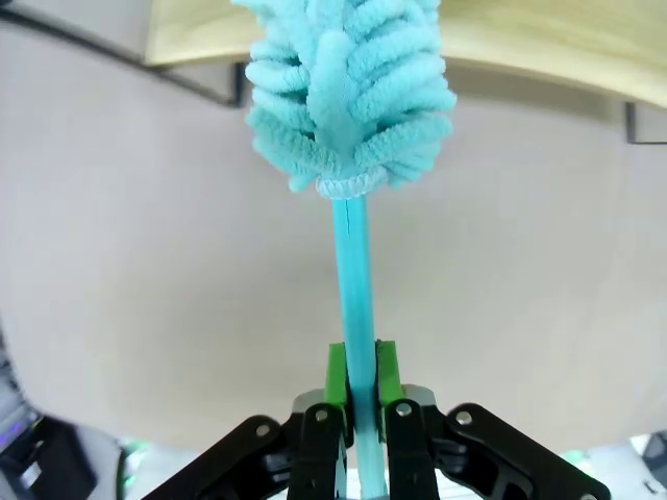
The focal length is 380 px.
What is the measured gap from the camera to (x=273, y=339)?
363 millimetres

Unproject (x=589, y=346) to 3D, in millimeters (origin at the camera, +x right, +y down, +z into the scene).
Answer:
(284, 102, 354)

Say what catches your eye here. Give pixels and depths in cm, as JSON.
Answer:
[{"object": "table", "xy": [124, 260], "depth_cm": 35.0}, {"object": "teal duster", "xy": [350, 94], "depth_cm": 11.1}, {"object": "shelf", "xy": [542, 41], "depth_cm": 14.6}]

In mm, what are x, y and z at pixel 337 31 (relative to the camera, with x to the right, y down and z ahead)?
(0, -70, 104)

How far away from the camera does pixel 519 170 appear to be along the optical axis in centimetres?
31.6

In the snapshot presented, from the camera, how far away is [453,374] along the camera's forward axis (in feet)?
1.20

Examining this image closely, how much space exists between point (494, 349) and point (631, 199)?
0.731 feet

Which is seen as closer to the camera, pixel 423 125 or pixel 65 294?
pixel 423 125

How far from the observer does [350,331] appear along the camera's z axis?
0.397ft

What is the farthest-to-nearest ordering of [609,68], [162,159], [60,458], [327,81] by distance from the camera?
[60,458] → [162,159] → [609,68] → [327,81]

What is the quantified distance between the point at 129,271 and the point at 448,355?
33.8 centimetres

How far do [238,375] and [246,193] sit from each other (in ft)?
0.62

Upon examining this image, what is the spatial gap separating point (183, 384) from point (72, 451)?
1.82m

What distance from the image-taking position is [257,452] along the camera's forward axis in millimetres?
94

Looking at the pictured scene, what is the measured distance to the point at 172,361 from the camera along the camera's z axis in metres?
0.38

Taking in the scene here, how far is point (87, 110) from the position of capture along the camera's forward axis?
0.31m

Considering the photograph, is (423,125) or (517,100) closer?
(423,125)

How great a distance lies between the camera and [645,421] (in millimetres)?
380
